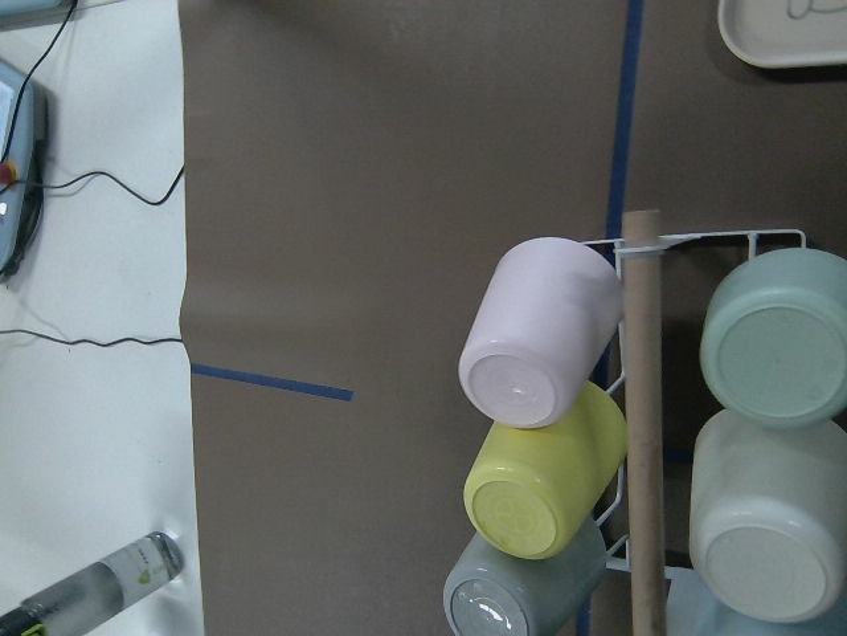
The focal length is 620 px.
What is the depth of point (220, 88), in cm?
50.1
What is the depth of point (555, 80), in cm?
38.0
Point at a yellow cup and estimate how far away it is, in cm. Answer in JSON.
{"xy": [536, 482], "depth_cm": 28.9}
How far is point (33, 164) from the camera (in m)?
0.798
